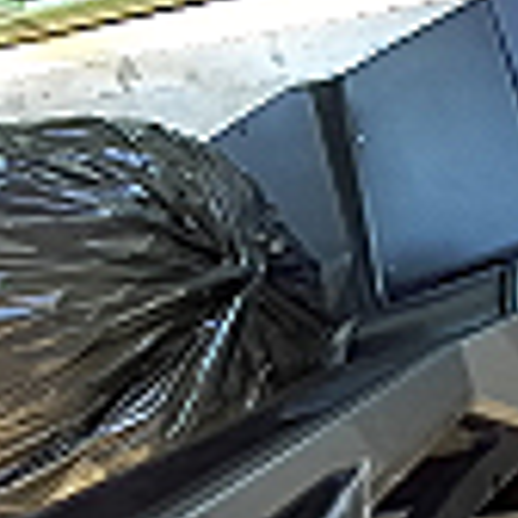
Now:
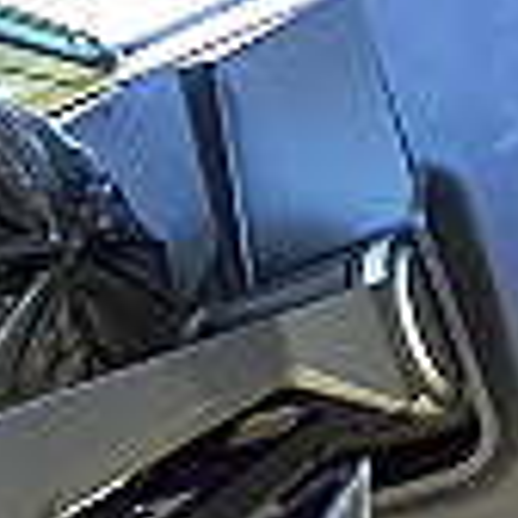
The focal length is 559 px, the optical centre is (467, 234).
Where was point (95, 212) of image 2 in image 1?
[268, 236]
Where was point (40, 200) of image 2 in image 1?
[231, 229]
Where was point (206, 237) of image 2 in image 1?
[342, 251]
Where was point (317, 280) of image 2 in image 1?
[462, 298]
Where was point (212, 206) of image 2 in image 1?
[345, 220]
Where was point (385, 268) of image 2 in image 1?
out of view
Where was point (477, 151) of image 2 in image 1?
out of view
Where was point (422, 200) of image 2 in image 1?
out of view
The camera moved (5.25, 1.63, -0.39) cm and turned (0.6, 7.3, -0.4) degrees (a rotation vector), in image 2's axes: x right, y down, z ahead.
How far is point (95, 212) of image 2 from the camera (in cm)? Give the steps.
Match in image 1: (268, 236)
Lens distortion: small
Without the rotation = (268, 236) rotated by (-0.6, -7.3, 0.4) degrees = (183, 240)
Parallax in x = 183 - 95 = 88 px
Pixels from centre = 183 - 467 = -284 px
Depth = (focal length * move right - pixels from centre * move ahead) / parallax = (559 * 5.25 - (-284) * (-0.39)) / 88 = (2934.75 - 110.76) / 88 = 2823.99 / 88 = 32.1 cm
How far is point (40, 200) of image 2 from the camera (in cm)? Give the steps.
Match in image 1: (231, 229)
Lens distortion: small
Without the rotation = (231, 229) rotated by (-0.6, -7.3, 0.4) degrees = (142, 233)
Parallax in x = 142 - 40 = 102 px
Pixels from centre = 142 - 467 = -325 px
Depth = (focal length * move right - pixels from centre * move ahead) / parallax = (559 * 5.25 - (-325) * (-0.39)) / 102 = (2934.75 - 126.75) / 102 = 2808 / 102 = 27.5 cm
